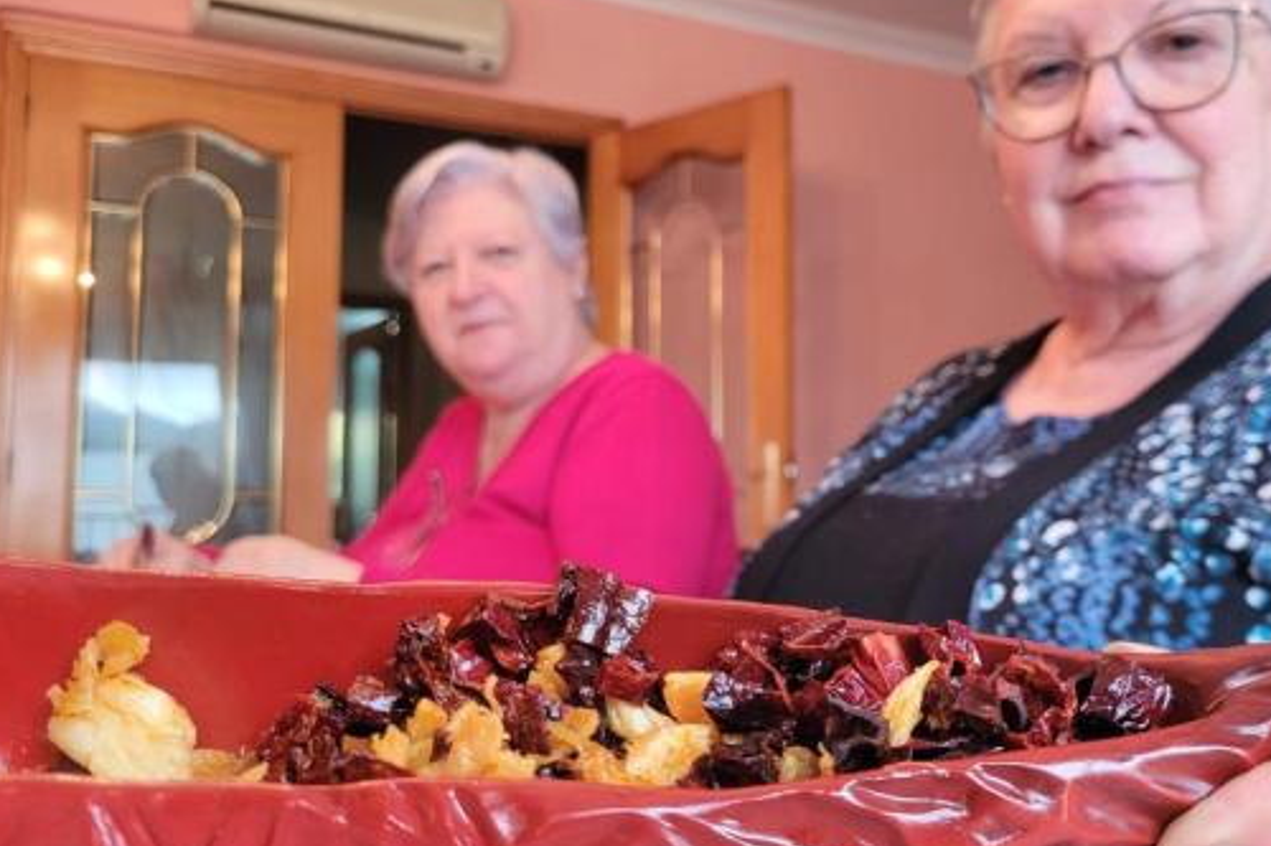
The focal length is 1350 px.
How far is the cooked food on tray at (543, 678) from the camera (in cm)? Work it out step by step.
Edges: (53, 685), (1173, 685)
Real span ≈ 30.7 cm
Span in the image = 1173 − 53 = 1120 px
Distance = focal length × real span / span in the image = 1350 × 30.7 / 1120 = 37.0 cm
